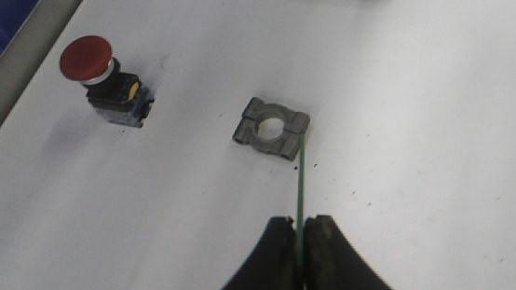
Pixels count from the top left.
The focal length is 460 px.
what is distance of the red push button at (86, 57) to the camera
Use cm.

32.7

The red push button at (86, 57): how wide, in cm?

3.5

